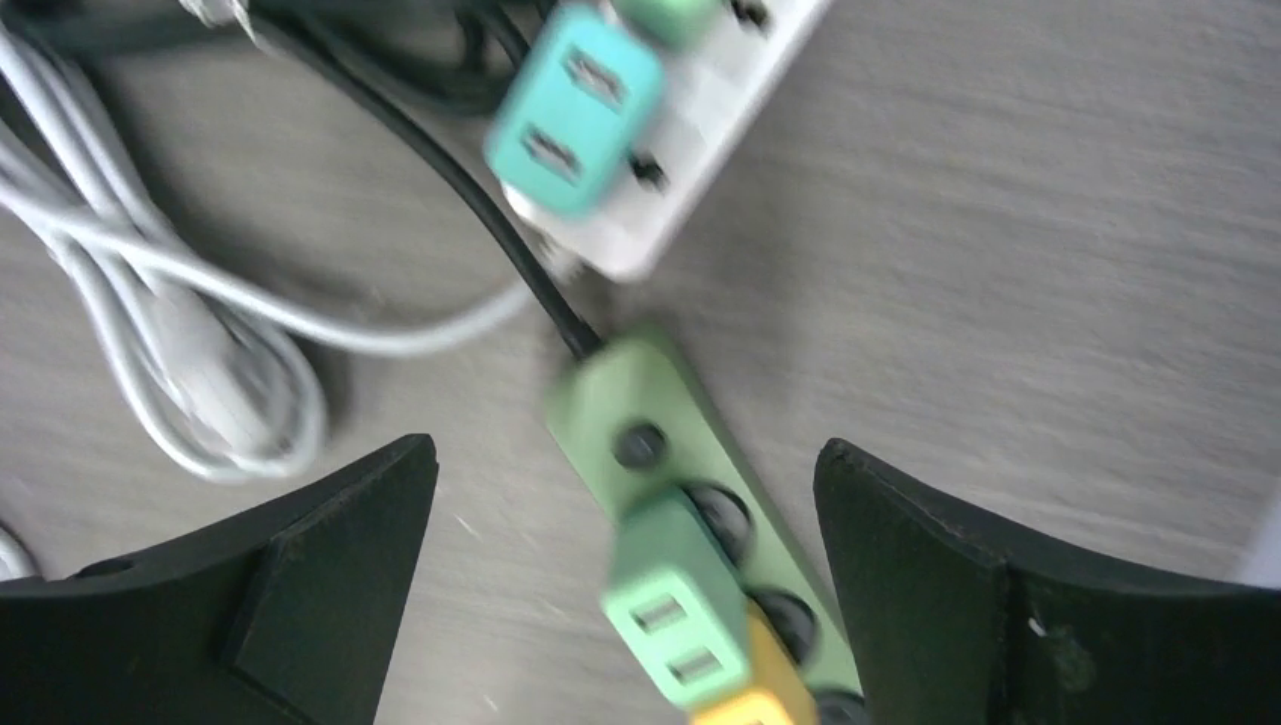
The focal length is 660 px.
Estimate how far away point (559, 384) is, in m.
0.233
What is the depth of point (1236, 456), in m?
0.225
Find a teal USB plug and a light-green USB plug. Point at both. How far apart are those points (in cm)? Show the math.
Teal USB plug: pixel (585, 94), depth ≈ 14.0 cm
Light-green USB plug: pixel (674, 600), depth ≈ 16.7 cm
Difference in the image plane ≈ 12.0 cm
Depth difference = 16.7 - 14.0 = 2.7 cm
Straight-line distance = √(difference in the image plane² + depth difference²) = √(12.0² + 2.7²) = 12.3 cm
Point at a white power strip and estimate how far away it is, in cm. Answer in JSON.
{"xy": [722, 76], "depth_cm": 17.6}
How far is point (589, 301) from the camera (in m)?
0.225
